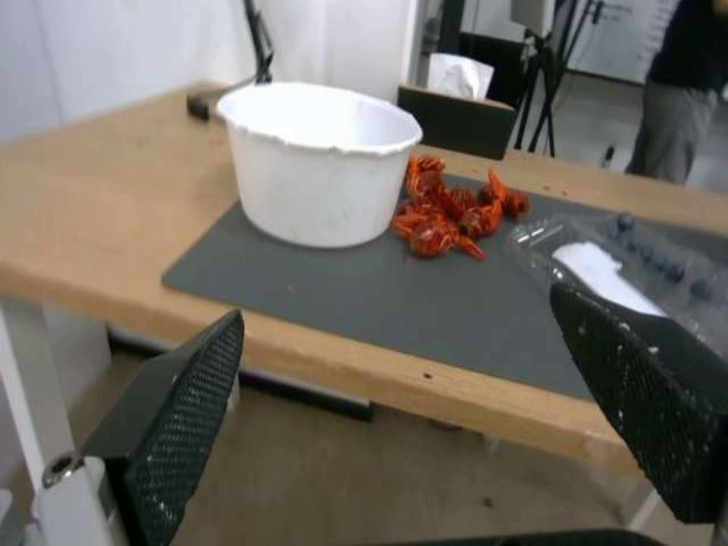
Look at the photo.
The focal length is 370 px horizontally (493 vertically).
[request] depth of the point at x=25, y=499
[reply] 93.2 centimetres
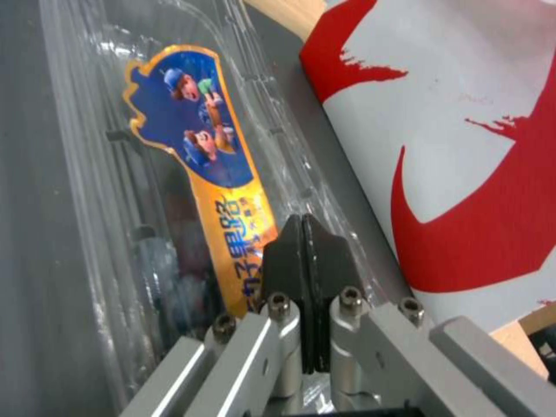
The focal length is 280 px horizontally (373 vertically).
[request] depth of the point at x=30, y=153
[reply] 11.5 centimetres
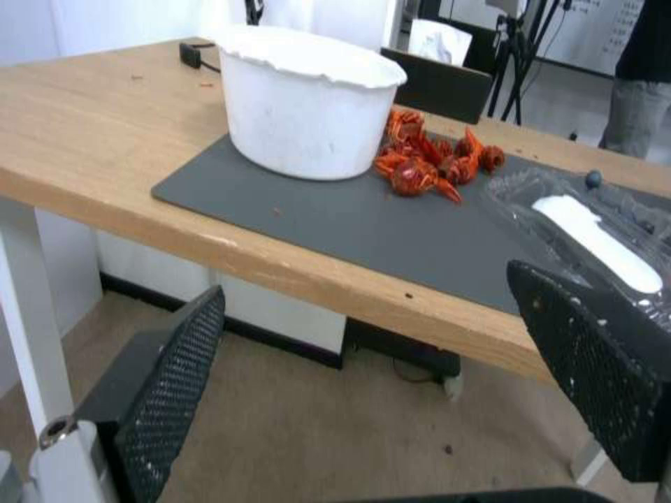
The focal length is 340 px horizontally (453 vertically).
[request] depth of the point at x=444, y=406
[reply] 121.1 centimetres
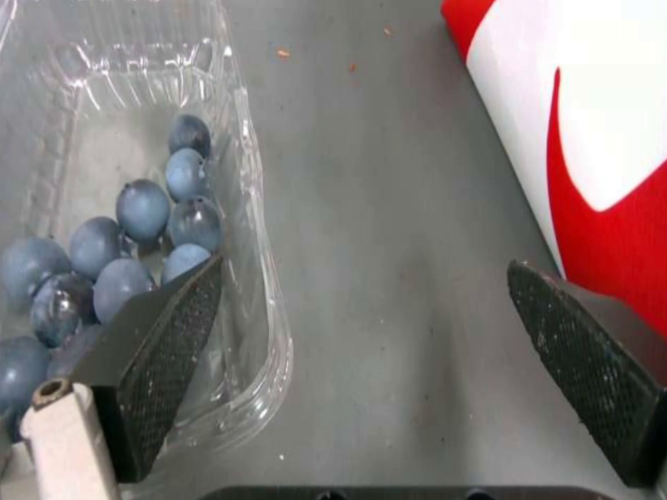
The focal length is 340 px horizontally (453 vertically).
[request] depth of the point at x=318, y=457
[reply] 11.6 centimetres
